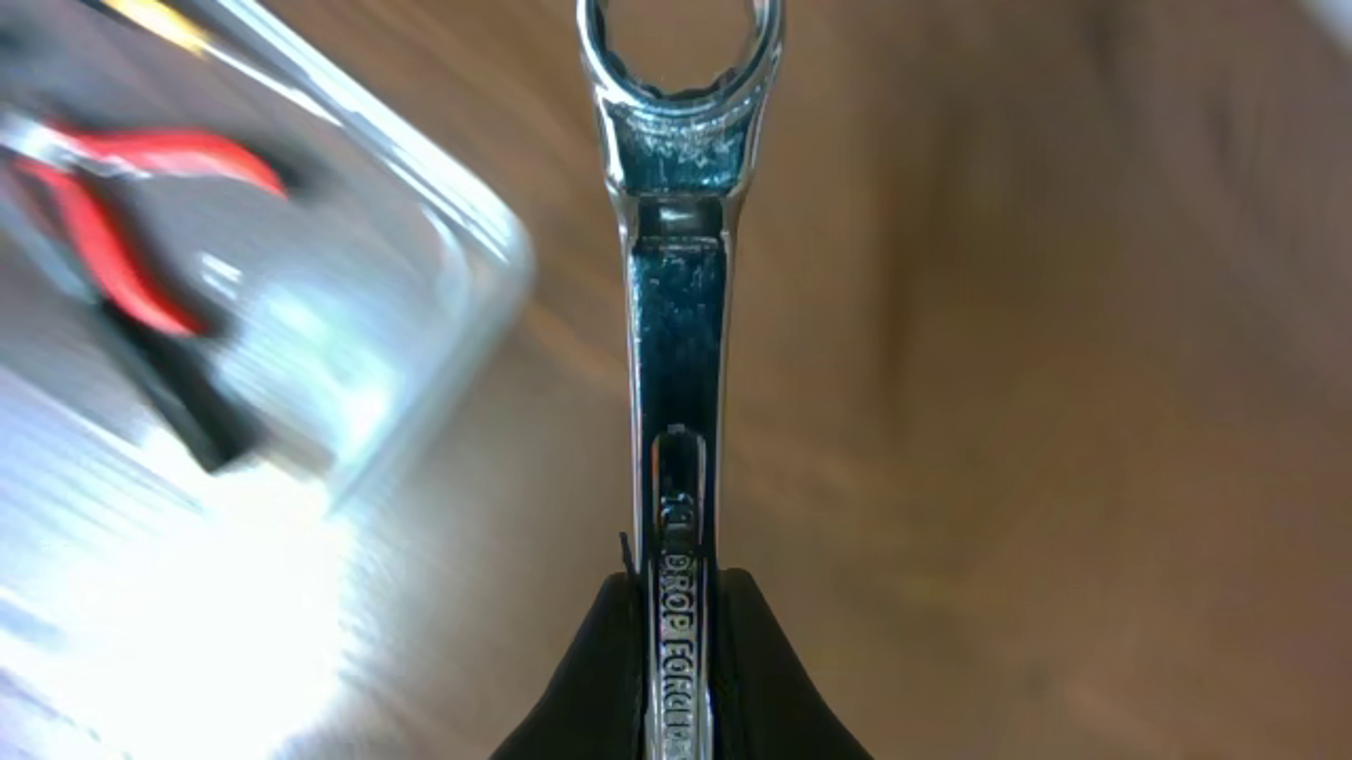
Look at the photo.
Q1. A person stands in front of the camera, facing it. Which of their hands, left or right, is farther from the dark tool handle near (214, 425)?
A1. Left.

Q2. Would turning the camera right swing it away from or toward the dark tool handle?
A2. Away from.

